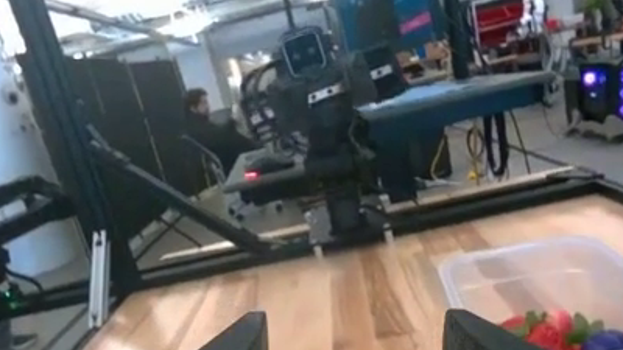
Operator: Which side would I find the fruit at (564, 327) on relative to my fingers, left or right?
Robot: Looks like right.
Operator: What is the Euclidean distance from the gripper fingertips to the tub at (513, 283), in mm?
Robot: The fingertips are 345mm from the tub at (513, 283).
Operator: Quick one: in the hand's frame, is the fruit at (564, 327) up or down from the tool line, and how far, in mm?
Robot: You'd move 131mm down.
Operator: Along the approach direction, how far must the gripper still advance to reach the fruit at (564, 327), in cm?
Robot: 22.7cm in the pointing direction.
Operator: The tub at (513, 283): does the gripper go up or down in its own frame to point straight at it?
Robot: You'd move down.
